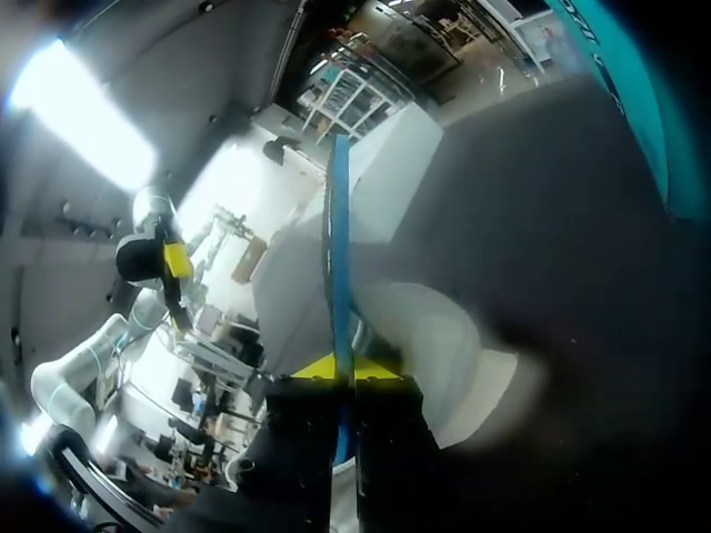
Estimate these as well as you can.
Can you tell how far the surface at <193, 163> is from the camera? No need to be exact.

About 3.5 m.

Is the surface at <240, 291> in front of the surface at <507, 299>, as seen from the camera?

No.

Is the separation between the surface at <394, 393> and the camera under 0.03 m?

No.

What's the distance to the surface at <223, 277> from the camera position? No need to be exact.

About 3.9 m.

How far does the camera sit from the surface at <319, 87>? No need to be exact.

About 3.2 m.

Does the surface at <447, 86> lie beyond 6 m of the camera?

No.

